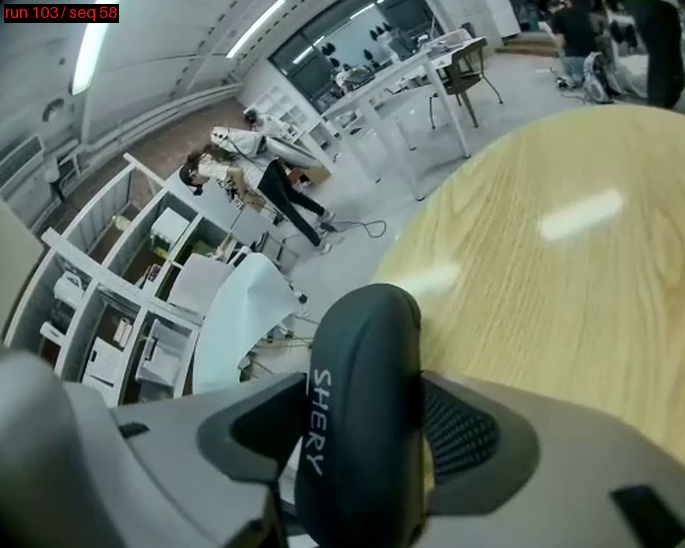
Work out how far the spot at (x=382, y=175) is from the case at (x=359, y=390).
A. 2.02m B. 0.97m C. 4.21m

A

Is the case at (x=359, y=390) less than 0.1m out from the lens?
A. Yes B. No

A

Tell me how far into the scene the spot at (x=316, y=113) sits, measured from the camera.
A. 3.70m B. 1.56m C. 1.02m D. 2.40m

A

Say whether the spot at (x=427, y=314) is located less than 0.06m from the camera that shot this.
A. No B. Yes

A

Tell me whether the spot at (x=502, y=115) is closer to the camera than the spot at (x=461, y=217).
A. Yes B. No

B

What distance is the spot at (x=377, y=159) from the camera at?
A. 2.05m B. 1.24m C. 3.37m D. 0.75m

A

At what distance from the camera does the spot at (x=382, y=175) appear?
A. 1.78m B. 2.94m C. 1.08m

A

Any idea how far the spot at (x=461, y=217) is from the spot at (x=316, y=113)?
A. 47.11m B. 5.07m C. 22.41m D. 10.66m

B

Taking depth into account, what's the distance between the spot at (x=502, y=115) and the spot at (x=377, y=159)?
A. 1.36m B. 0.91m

A

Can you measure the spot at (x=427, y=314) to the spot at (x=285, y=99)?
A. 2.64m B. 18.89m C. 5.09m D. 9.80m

C

